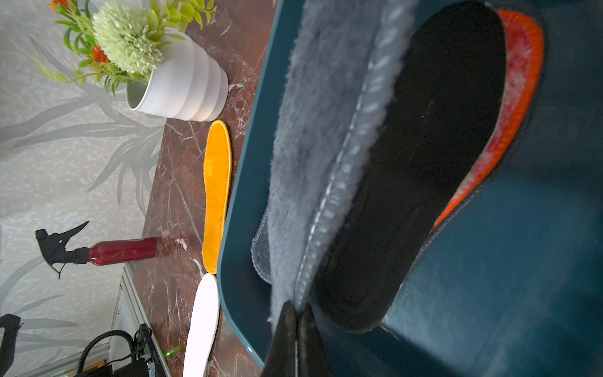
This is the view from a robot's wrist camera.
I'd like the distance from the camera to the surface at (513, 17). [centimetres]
Depth: 13.0 centimetres.
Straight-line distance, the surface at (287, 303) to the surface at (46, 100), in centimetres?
Straight line: 65.0 centimetres.
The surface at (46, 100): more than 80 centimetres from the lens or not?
No.
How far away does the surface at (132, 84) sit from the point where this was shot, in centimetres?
Looks like 33.3 centimetres.
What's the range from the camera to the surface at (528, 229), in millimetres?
About 131 millimetres from the camera.
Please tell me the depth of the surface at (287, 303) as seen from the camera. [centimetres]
It's 8.9 centimetres away.
